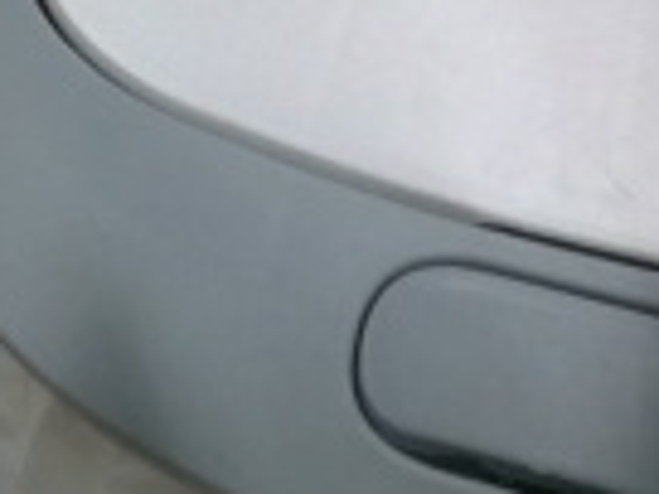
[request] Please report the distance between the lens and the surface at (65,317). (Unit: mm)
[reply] 112 mm.
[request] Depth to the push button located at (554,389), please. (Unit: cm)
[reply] 11 cm.
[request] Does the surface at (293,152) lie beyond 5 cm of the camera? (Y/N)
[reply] Y.
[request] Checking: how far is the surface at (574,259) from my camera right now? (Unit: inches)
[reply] 4 in.
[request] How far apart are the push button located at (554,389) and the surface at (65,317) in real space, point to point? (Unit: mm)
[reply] 51 mm.
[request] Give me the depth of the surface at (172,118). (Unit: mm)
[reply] 119 mm.
